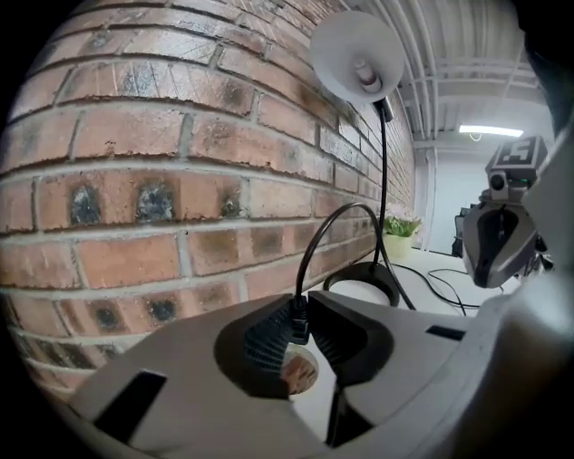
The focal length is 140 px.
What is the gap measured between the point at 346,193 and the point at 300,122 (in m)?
0.182

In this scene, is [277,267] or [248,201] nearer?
[248,201]

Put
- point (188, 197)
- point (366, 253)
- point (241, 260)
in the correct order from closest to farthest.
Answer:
point (188, 197), point (241, 260), point (366, 253)

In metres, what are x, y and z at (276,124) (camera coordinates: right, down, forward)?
(-0.016, -0.139, 0.155)

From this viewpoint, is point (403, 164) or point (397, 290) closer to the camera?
point (397, 290)

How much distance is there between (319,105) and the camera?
19.3cm

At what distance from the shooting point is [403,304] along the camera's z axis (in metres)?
0.180

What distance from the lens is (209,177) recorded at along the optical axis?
0.124 m

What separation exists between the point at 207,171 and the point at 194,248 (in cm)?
7.9

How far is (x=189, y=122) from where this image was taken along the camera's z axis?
98 mm

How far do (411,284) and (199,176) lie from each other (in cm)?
42.7

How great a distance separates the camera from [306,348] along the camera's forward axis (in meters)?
0.129

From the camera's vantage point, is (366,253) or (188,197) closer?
(188,197)

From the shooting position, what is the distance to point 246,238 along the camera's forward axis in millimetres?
161

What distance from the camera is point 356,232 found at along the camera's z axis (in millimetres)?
355

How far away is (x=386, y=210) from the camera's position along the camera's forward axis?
1.352 feet

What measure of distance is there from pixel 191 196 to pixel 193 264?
69 mm

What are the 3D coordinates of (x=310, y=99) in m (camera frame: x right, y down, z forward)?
(0.037, -0.225, 0.178)

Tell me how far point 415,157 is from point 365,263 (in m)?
3.849

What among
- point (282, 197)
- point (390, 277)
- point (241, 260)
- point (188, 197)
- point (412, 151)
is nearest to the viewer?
point (188, 197)

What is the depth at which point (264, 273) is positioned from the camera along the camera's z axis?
18.6 centimetres

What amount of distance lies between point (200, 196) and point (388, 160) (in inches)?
29.19

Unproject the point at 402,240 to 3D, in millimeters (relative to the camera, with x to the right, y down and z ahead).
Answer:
(402, 41, 389)
